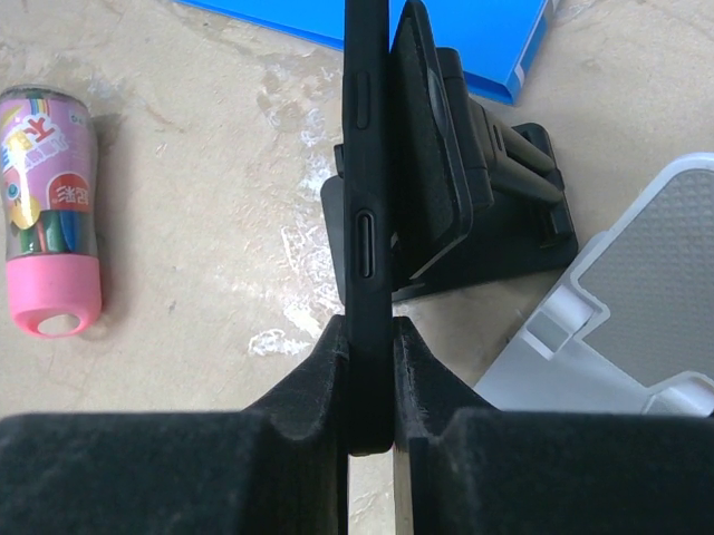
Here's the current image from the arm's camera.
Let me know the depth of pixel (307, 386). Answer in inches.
about 3.5 inches
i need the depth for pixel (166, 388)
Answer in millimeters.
about 267 millimeters
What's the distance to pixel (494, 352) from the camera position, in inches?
about 8.8 inches
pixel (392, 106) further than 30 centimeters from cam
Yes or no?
no
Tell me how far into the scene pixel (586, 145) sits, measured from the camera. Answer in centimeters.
about 22.5 centimeters
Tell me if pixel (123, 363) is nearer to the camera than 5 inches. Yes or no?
no
